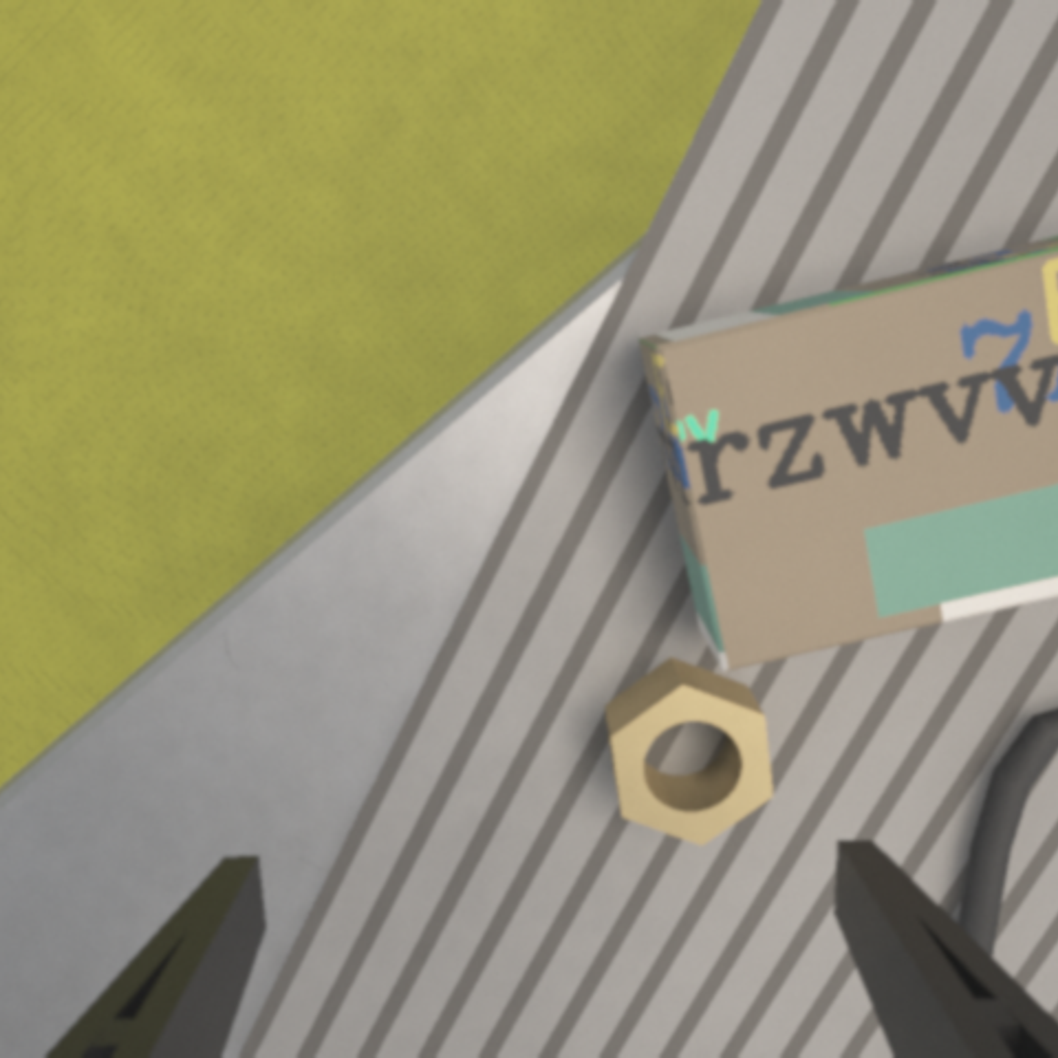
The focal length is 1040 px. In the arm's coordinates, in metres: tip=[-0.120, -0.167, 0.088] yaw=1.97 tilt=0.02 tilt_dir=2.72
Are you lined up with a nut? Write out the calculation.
Nut: pixel (706, 787)
Going straight down, the gripper lands at: (535, 656)
Error right in the image ≈ 0.029 m
Error up in the image ≈ -0.023 m
Image right, in the arm's axes = (cos(yaw), sin(yaw)) = (cos(1.97), sin(1.97)) = (-0.389, 0.921)
Image up, in the arm's axes = (-sin(yaw), cos(yaw)) = (-0.921, -0.389)
Move = error right × image right + error up × image up = 0.029 × (-0.389, 0.921) + (-0.023) × (-0.921, -0.389) = (0.010, 0.036) m
New position = tip + move = (-0.120, -0.167) + (0.010, 0.036) = (-0.110, -0.131) m
Length of the move = √(0.010² + 0.036²) = 0.037 m
Lined up (within 0.02 m)? 0.037 ≥ 0.02, so no
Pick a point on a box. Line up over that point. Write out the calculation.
Box: pixel (951, 437)
Going straight down, the gripper lands at: (535, 656)
Error right in the image ≈ 0.062 m
Error up in the image ≈ 0.040 m
Image right, in the arm's axes = (cos(yaw), sin(yaw)) = (cos(1.97), sin(1.97)) = (-0.389, 0.921)
Image up, in the arm's axes = (-sin(yaw), cos(yaw)) = (-0.921, -0.389)
Move = error right × image right + error up × image up = 0.062 × (-0.389, 0.921) + 0.040 × (-0.921, -0.389) = (-0.061, 0.042) m
New position = tip + move = (-0.120, -0.167) + (-0.061, 0.042) = (-0.181, -0.125) m
Length of the move = √((-0.061)² + 0.042²) = 0.074 m
Lined up to begin with (within 0.02 m)? 0.074 ≥ 0.02, so no
